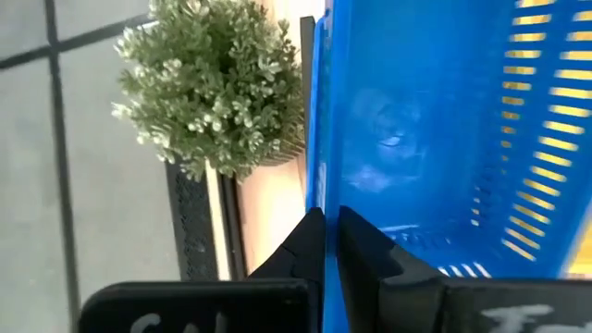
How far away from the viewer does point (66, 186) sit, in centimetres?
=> 156.5 centimetres
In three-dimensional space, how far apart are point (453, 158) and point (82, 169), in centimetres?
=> 182.6 centimetres
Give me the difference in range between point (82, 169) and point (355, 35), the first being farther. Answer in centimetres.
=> 138.6 centimetres
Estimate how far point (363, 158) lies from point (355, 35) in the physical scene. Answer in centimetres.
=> 6.8 centimetres
